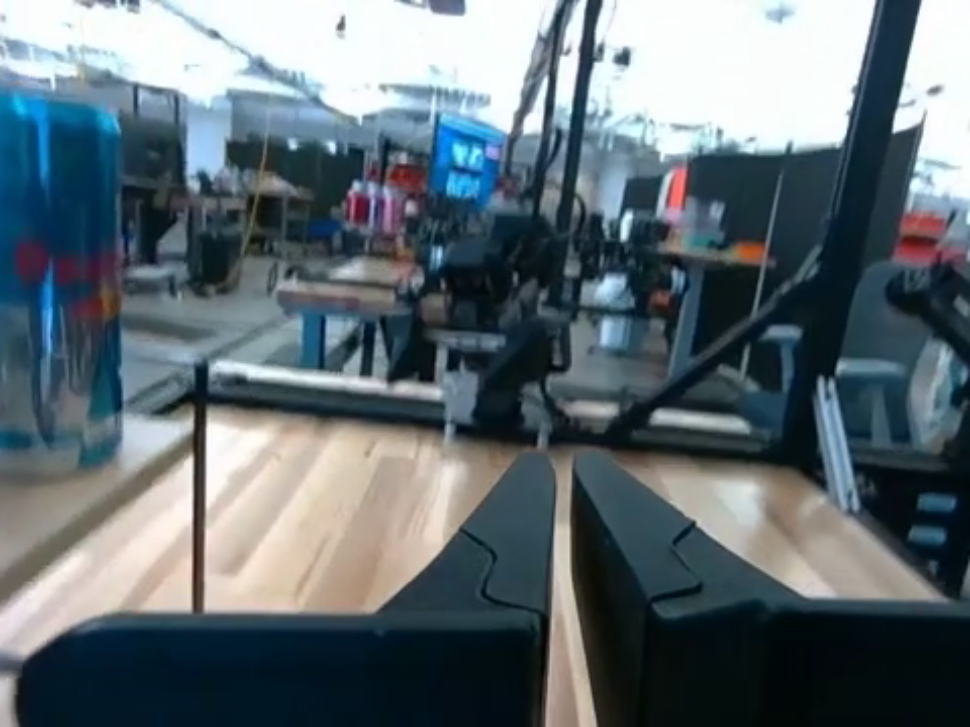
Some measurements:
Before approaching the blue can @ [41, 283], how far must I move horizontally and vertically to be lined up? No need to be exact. 168 mm to the left / 6 mm up
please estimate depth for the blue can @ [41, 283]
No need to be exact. About 226 mm
